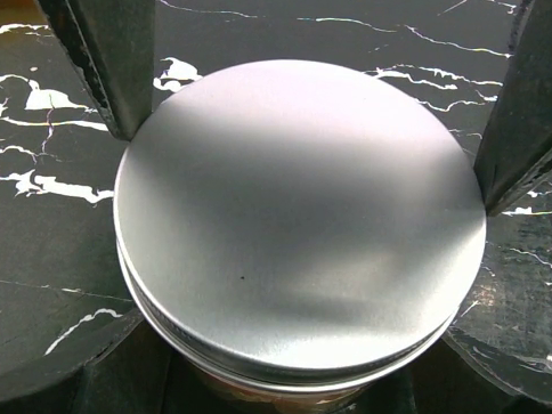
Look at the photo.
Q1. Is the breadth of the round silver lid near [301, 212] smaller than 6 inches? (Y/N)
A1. Y

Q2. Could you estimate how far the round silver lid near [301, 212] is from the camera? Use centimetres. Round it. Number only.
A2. 9

